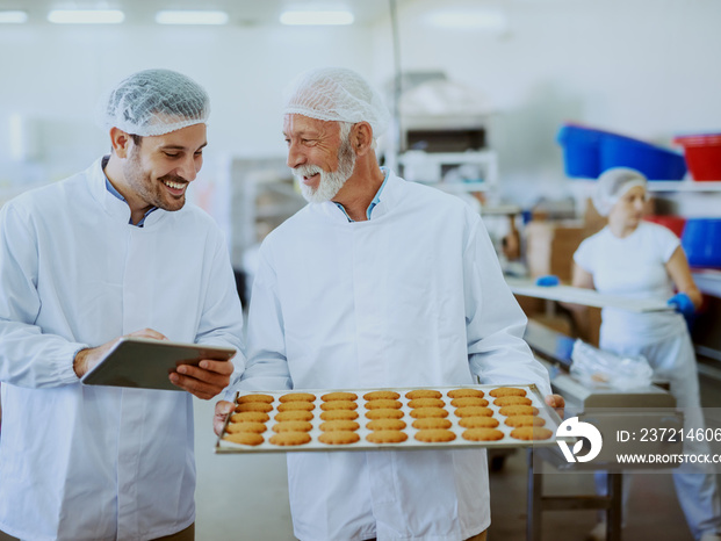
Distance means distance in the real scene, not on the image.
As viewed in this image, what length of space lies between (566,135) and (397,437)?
152 inches

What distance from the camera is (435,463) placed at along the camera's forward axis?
1.54 metres

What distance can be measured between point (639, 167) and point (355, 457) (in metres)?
3.85

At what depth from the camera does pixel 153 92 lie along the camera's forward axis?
1.55m

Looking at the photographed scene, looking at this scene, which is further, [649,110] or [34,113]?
[34,113]

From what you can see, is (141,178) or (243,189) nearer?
(141,178)

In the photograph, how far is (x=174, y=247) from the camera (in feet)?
5.34

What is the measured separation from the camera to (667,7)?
5.43 meters

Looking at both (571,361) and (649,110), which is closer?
(571,361)

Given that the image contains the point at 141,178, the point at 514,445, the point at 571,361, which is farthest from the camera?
the point at 571,361

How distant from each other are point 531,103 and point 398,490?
6611mm

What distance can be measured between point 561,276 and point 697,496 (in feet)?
7.51

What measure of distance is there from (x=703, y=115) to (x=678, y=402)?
10.1 feet

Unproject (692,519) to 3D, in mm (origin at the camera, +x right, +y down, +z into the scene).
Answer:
(1296, 972, 2718)

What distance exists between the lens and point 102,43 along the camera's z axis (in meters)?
8.19

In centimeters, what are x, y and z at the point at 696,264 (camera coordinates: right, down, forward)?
(215, -4, 447)

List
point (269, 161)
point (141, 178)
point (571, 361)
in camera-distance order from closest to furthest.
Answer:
point (141, 178) → point (571, 361) → point (269, 161)

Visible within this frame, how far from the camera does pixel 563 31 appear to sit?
22.1ft

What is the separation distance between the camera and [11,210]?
1508mm

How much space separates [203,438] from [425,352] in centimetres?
237

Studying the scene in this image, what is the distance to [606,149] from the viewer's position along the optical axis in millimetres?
4581

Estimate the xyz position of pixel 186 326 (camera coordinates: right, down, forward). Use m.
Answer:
(-0.41, 0.13, 1.62)

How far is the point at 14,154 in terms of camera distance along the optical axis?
8061 millimetres
